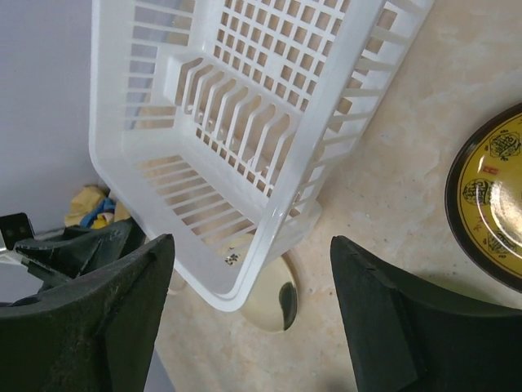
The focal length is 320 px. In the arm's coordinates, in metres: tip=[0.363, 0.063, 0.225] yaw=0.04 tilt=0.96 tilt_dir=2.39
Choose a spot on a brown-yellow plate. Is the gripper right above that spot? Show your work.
Brown-yellow plate: at (493, 196)
Going straight down, the gripper lands at: (414, 182)
Offset right in the picture ≈ 0.062 m
Offset up in the picture ≈ -0.002 m
Picture right, in the arm's axes = (cos(yaw), sin(yaw)) = (cos(0.04), sin(0.04)) = (0.999, 0.040)
Picture up, in the arm's axes = (-sin(yaw), cos(yaw)) = (-0.040, 0.999)
Move = offset right · picture right + offset up · picture up = 0.062 · (0.999, 0.040) + (-0.002) · (-0.040, 0.999) = (0.062, 0.000) m
Goal = tip + move = (0.363, 0.063) + (0.062, 0.000) = (0.425, 0.063) m
Distance to move = √(0.062² + 0.000²) = 0.062 m
Lined up (within 0.02 m)? 0.062 ≥ 0.02, so no
